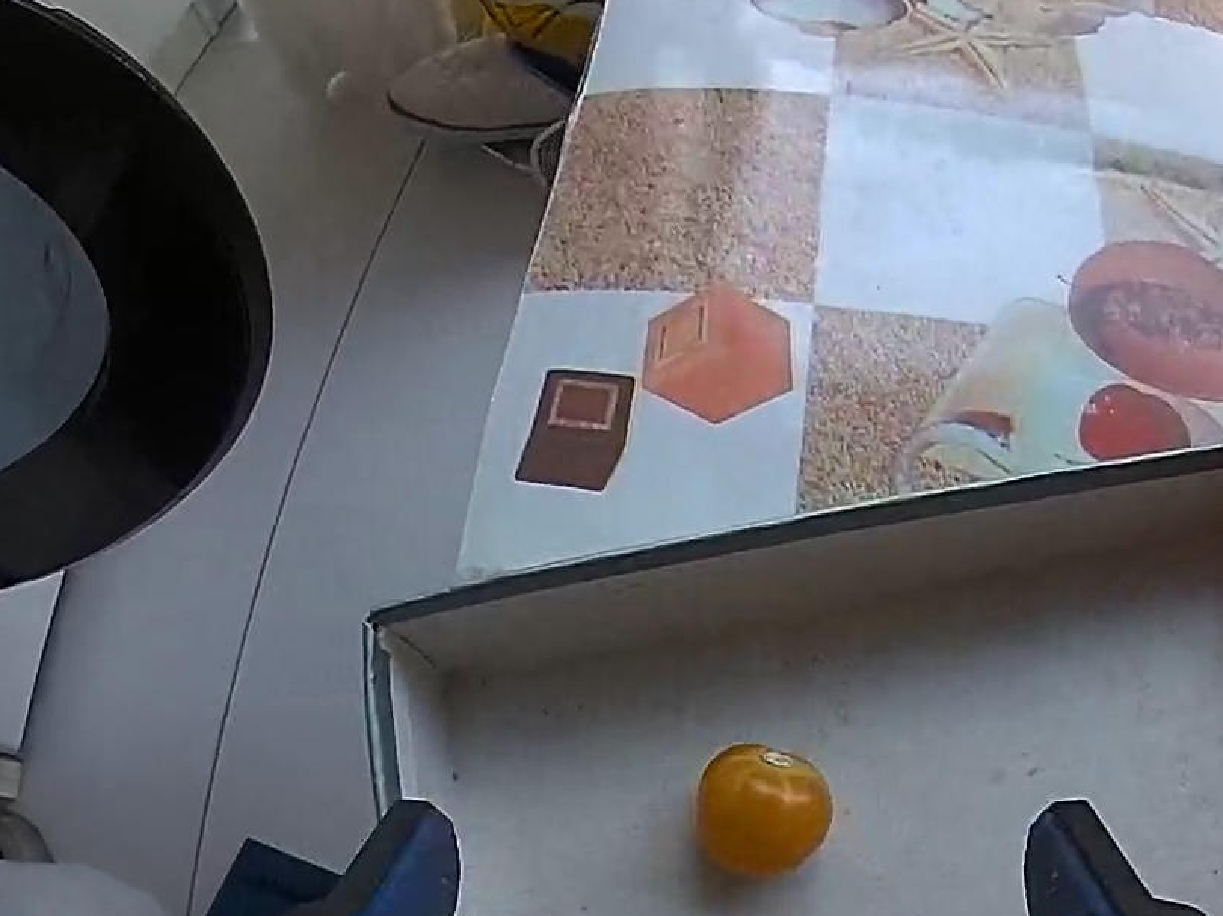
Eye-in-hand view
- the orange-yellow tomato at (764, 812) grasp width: 0.023 m.
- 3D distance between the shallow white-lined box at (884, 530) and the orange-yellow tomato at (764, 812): 0.049 m.
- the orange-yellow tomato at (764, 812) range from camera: 0.145 m.
